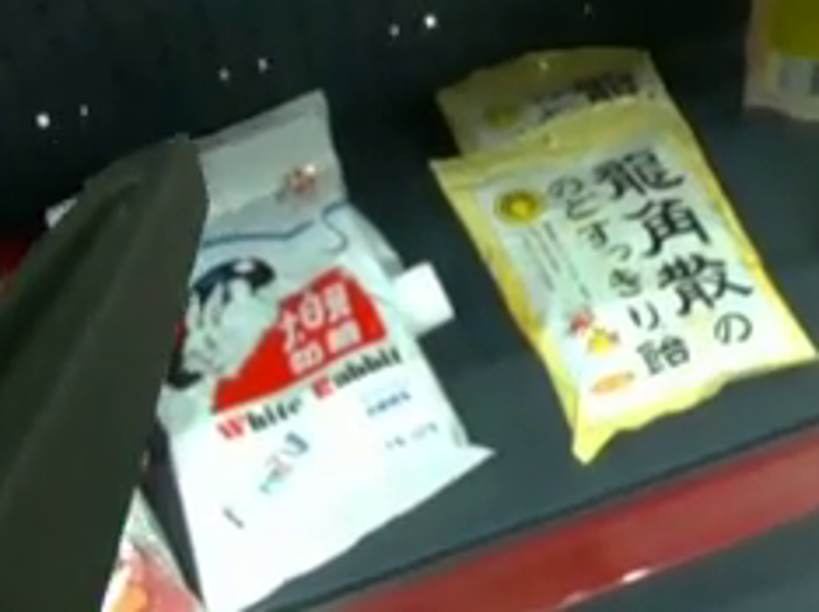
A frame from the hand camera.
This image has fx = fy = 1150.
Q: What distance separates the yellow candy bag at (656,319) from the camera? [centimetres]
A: 55.1 centimetres.
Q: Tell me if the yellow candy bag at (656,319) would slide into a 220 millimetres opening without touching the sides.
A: Yes.
